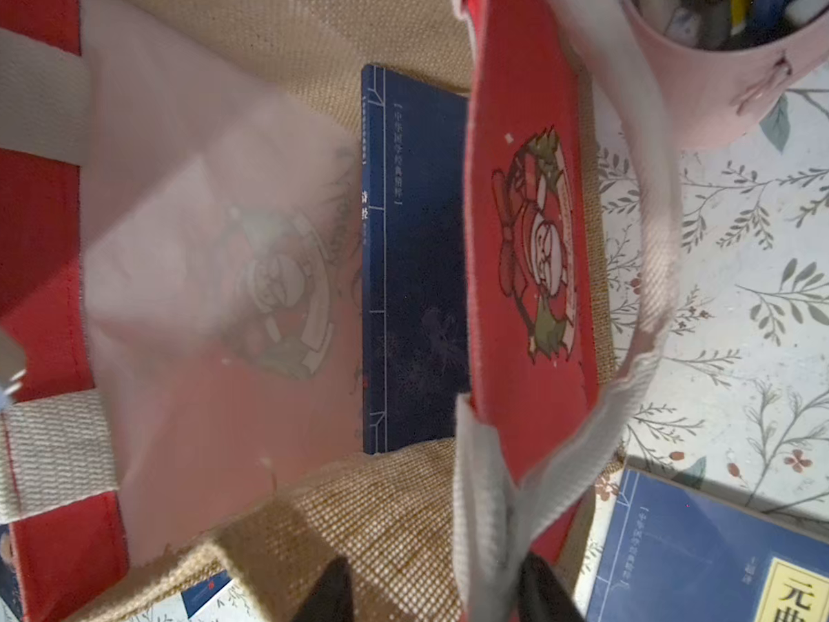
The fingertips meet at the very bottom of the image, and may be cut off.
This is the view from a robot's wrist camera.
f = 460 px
Which way and how far, horizontally and vertically, to line the fingers up with the pink pen cup at [732, 59]? [m] Number only. Use signs: + is right and down.
(0.11, -0.09)
What's the remaining forward stroke to the pink pen cup at [732, 59]? [m] Number only.
0.14
Can you tell how far the white handle at [490, 547] is from the camera? [m] Number only.
0.09
